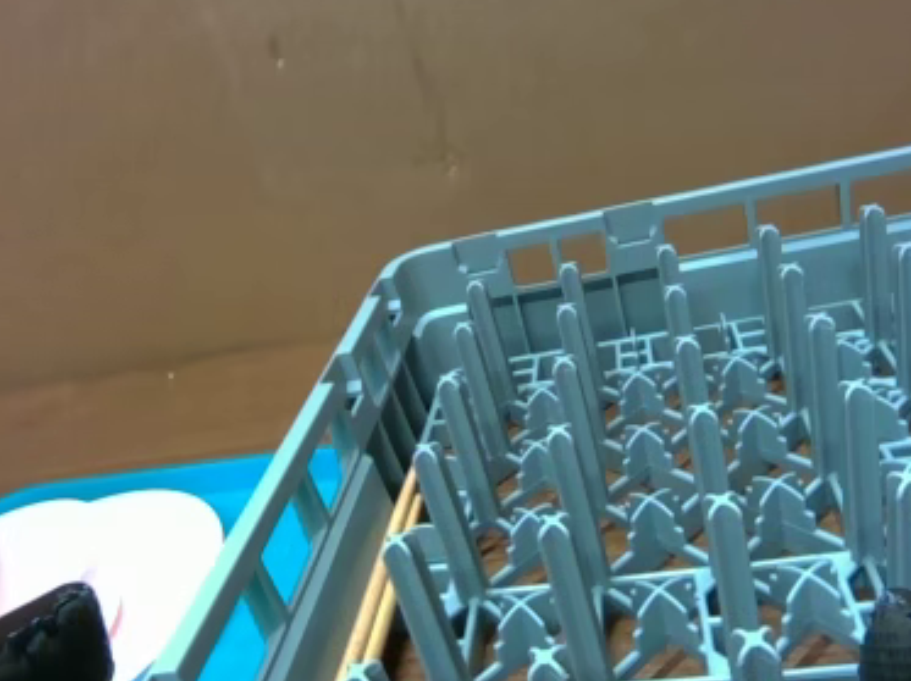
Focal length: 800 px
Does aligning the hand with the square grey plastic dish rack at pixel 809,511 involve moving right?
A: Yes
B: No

A

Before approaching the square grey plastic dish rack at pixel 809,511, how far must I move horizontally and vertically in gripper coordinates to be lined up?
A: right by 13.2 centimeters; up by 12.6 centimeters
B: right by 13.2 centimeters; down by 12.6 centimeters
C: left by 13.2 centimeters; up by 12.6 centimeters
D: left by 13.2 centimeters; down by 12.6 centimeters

B

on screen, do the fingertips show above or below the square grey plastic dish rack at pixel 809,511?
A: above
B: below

B

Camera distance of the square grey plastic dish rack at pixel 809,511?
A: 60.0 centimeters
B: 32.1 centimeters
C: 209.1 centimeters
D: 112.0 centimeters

B

